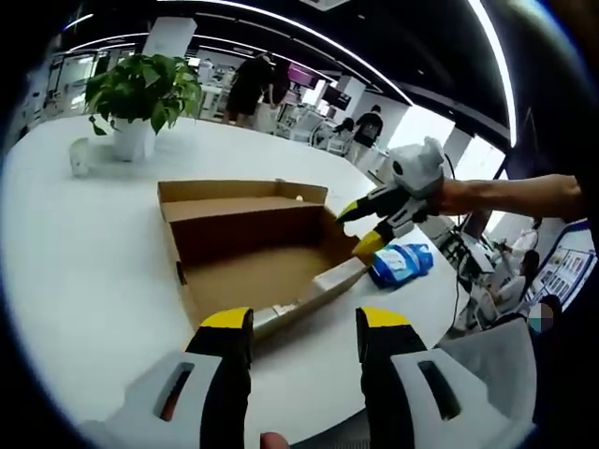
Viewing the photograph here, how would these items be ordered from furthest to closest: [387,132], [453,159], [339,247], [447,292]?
[387,132] > [453,159] > [447,292] > [339,247]

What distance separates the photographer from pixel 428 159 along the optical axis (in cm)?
22.2

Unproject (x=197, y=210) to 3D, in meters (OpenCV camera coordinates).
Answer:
(-0.161, -0.018, 0.259)

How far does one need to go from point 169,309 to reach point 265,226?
20.0cm

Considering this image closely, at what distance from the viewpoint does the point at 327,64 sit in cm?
485.2

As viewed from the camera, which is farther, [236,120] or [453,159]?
[453,159]

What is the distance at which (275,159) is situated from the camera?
748 mm

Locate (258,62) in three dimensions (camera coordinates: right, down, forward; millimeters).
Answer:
(-633, -2125, 1917)

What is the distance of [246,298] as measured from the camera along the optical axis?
262 millimetres

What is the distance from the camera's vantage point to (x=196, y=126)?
28.67 inches

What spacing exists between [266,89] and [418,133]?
429.5cm

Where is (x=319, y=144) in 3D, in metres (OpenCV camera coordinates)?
(0.218, -1.335, 3.177)

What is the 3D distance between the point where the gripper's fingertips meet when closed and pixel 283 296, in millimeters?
182

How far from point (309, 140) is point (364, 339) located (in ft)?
9.84

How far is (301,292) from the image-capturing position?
1.029ft

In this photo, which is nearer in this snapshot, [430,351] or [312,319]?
[430,351]

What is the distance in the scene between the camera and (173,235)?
210 millimetres

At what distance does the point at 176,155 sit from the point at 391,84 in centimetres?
559.6

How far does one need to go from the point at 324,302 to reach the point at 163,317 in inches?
9.62

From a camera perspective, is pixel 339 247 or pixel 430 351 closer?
pixel 430 351

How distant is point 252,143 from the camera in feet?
2.62

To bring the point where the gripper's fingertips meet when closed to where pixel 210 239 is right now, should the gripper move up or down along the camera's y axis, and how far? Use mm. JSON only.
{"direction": "up", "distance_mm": 26}

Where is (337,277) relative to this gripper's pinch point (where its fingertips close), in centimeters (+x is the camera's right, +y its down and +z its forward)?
(4.8, 3.0, 16.0)

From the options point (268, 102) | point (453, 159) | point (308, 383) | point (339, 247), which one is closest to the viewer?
point (308, 383)

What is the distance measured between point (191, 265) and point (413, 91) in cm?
579.6

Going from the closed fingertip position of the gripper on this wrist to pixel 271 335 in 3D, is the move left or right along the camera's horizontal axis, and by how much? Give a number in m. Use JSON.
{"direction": "left", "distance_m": 0.045}

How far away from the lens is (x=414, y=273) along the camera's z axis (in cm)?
45.9
